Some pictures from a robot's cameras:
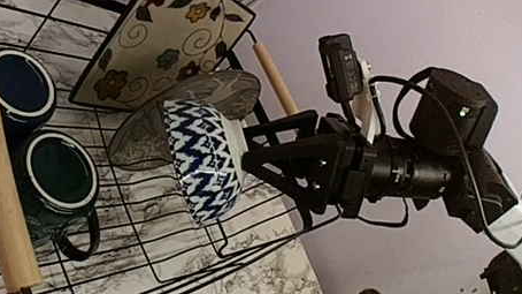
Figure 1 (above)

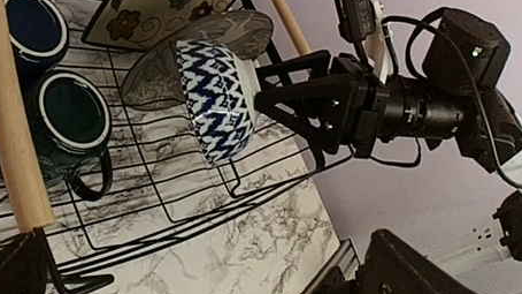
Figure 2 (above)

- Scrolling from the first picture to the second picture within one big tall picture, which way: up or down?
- down
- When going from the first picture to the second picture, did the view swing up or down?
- down
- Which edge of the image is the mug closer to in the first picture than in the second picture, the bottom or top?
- bottom
